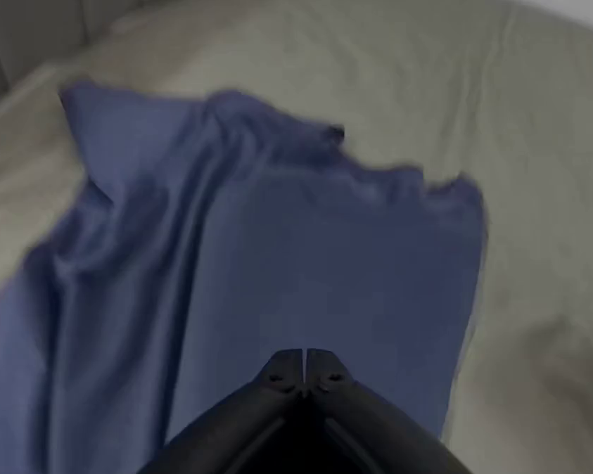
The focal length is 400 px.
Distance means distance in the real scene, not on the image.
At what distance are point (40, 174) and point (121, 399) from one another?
23.6cm

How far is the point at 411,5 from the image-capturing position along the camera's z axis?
0.652 metres

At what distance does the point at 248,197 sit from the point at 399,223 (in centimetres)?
11.7

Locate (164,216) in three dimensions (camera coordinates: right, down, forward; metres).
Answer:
(-0.098, -0.014, 0.288)

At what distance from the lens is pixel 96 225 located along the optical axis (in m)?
0.278

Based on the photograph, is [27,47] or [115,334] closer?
[115,334]

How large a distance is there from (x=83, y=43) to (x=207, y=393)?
55.5 cm

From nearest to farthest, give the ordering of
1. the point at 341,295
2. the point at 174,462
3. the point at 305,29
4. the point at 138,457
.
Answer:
the point at 174,462
the point at 138,457
the point at 341,295
the point at 305,29

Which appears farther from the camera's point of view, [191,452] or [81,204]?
[81,204]

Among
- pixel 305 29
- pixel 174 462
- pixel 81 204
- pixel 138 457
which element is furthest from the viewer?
pixel 305 29

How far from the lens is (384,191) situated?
1.039 ft

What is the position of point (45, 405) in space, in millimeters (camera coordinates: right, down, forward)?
(-146, 104, 196)

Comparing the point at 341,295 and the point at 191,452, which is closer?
the point at 191,452

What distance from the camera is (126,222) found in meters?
0.277

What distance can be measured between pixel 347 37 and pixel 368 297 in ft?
1.399

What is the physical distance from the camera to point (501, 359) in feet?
0.784

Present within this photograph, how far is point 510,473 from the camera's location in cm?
19.2

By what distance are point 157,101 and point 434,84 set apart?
32.8 cm

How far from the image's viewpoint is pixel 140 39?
51.4 cm

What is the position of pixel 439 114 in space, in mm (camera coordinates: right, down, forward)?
(159, -133, 410)

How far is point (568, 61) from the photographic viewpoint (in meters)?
0.558

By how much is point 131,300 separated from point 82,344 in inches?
1.68

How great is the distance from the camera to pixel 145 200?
294 mm
